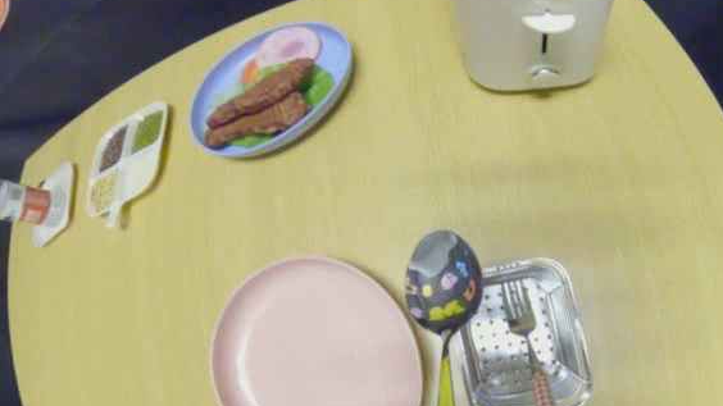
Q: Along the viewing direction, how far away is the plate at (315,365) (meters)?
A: 0.327
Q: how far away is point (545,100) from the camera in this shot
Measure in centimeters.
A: 36.3
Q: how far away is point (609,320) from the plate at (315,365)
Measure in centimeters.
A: 25.1
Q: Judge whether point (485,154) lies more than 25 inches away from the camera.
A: Nope.
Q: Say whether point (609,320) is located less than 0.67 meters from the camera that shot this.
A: Yep.
